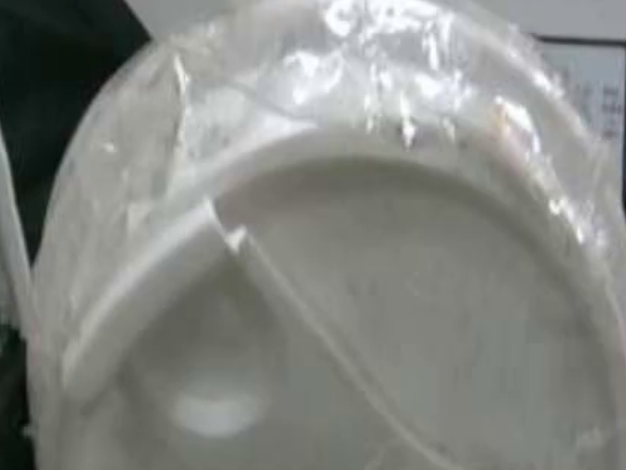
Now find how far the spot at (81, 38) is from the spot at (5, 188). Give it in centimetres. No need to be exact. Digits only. 27
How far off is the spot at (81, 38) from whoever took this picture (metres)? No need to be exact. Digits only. 1.25
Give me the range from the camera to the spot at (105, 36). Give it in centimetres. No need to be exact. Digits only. 130
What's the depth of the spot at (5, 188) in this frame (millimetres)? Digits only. 1084
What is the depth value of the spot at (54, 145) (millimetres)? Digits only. 1202
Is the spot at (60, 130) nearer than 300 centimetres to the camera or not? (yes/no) yes
